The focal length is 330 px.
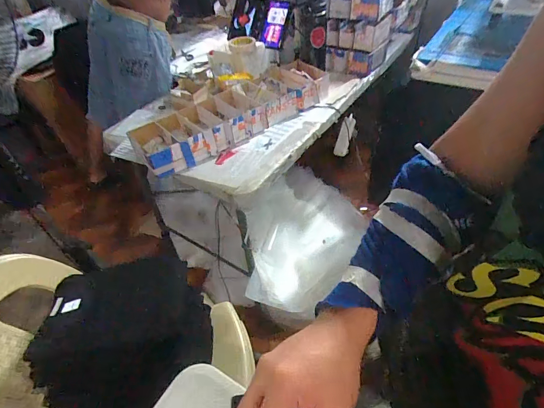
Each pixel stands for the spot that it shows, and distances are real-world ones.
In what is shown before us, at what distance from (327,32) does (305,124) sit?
37.3 cm

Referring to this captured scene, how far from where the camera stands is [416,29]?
143.7 cm

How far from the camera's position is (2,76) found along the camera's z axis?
194.9cm

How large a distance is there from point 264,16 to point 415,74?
0.659 m

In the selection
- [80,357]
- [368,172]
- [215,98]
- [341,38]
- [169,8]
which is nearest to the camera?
[80,357]

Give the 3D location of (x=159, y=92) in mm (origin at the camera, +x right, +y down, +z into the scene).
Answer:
(-497, -494, 1464)

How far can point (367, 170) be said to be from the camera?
1.573m

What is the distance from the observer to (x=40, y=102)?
208.8 centimetres

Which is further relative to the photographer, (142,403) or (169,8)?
(169,8)

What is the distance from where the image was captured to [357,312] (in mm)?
293

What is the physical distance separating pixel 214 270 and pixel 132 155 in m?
0.746

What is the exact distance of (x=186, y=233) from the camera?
1487 millimetres

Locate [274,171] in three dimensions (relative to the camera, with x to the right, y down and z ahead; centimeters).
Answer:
(0.6, -8.6, 87.0)

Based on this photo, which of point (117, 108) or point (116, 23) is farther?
point (117, 108)

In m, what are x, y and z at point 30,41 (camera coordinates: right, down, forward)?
(-1.462, -0.986, 2.000)

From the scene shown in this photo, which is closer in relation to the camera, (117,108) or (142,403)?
(142,403)

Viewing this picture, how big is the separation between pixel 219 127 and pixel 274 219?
484 mm

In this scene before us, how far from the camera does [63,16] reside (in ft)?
7.366

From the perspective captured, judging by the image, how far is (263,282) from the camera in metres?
1.075

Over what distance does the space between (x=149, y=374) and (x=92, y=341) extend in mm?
159

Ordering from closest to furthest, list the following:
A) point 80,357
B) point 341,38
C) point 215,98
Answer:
point 80,357
point 215,98
point 341,38

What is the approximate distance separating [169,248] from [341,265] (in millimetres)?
845

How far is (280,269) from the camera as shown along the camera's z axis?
4.006 feet
